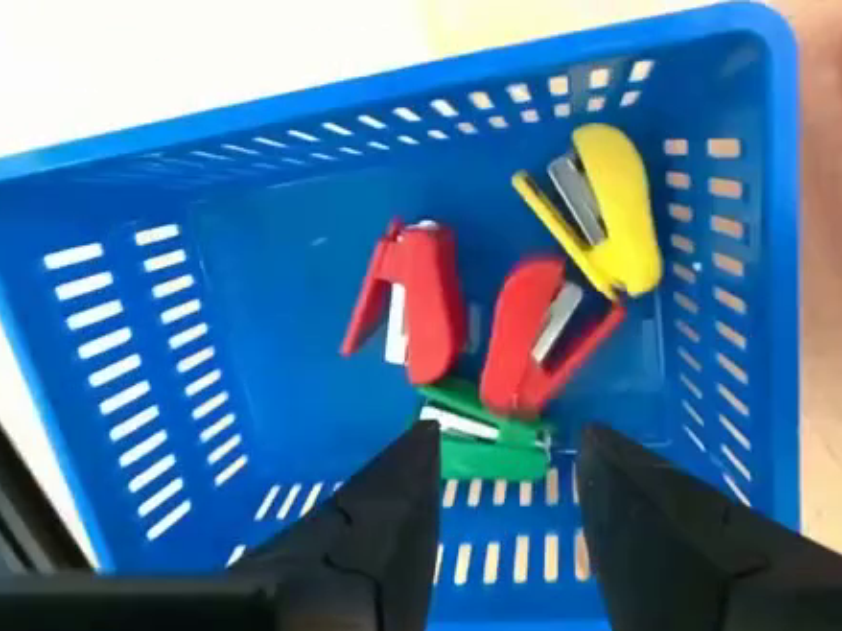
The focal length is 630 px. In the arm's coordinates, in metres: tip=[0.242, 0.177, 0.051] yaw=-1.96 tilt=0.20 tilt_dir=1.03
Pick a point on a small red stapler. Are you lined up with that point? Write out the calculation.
Small red stapler: pixel (524, 380)
Going straight down, the gripper lands at: (536, 356)
Gap right in the picture ≈ -0.002 m
Gap up in the picture ≈ -0.007 m
Picture right, in the arm's axes = (cos(yaw), sin(yaw)) = (cos(-1.96), sin(-1.96)) = (-0.379, -0.925)
Picture up, in the arm's axes = (-sin(yaw), cos(yaw)) = (0.925, -0.379)
Move = gap right × picture right + gap up × picture up = -0.002 × (-0.379, -0.925) + (-0.007) × (0.925, -0.379) = (-0.006, 0.005) m
Target = tip + move = (0.242, 0.177) + (-0.006, 0.005) = (0.236, 0.182) m
Distance to move = √((-0.006)² + 0.005²) = 0.008 m
Lined up (within 0.02 m)? 0.008 < 0.02, so yes
